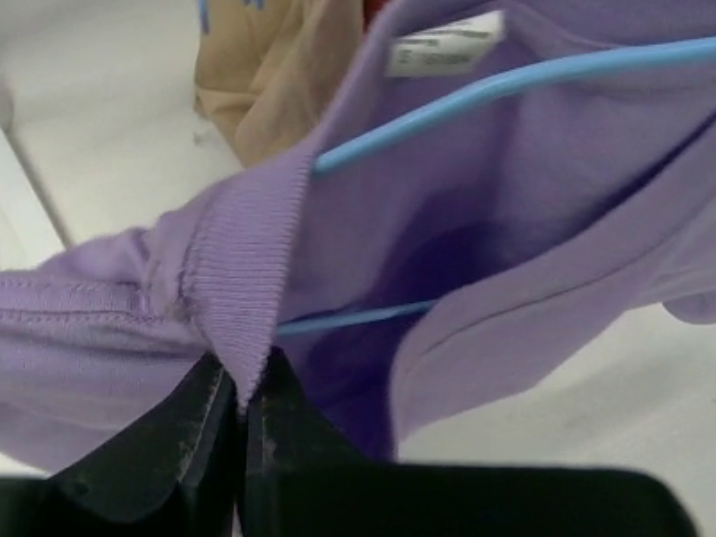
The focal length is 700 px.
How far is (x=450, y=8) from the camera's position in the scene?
6.06 inches

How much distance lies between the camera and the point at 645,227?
183 mm

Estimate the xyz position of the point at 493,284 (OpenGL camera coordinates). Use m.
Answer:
(0.035, -0.004, -0.190)

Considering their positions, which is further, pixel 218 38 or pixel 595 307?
pixel 218 38

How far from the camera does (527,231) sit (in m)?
0.194

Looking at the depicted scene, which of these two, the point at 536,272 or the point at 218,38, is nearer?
the point at 536,272

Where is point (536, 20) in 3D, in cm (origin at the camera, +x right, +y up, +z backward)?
(3.7, 5.2, -15.3)

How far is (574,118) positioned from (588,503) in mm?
141

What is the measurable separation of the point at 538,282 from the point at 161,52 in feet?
1.573

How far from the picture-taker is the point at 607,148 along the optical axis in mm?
170

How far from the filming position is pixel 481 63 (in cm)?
16.1

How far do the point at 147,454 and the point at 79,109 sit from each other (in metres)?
0.552

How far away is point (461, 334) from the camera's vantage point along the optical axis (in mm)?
204

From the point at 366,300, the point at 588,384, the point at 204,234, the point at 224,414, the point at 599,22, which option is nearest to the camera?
the point at 224,414

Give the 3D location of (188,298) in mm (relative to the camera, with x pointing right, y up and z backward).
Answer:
(-29, -5, -117)

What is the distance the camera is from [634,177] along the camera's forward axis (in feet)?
0.585

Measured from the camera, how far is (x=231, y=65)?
0.561m

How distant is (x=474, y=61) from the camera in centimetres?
15.7

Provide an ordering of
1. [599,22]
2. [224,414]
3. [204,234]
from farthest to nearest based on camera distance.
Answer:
[599,22] → [204,234] → [224,414]

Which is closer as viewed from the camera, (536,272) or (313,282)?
(313,282)

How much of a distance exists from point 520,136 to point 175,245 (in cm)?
9.0

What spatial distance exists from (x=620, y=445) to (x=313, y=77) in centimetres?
33.9

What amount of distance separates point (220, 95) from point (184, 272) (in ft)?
1.452
